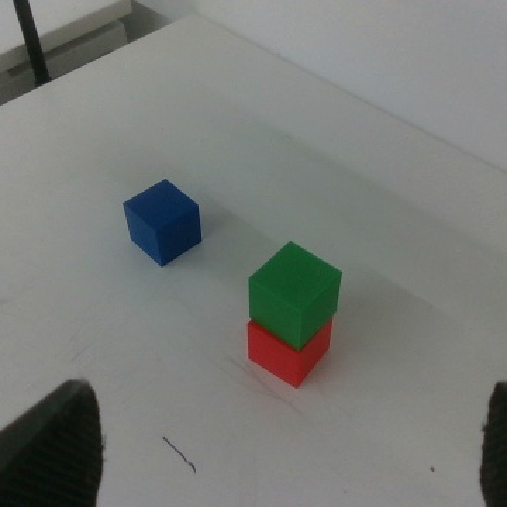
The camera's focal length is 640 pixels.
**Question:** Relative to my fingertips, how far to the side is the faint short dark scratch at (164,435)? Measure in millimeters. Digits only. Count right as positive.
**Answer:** -84

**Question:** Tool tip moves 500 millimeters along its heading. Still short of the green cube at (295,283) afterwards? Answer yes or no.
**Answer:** No

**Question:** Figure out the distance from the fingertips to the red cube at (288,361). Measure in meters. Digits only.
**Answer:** 0.38

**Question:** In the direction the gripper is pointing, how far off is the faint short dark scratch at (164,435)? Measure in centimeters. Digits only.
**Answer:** 31

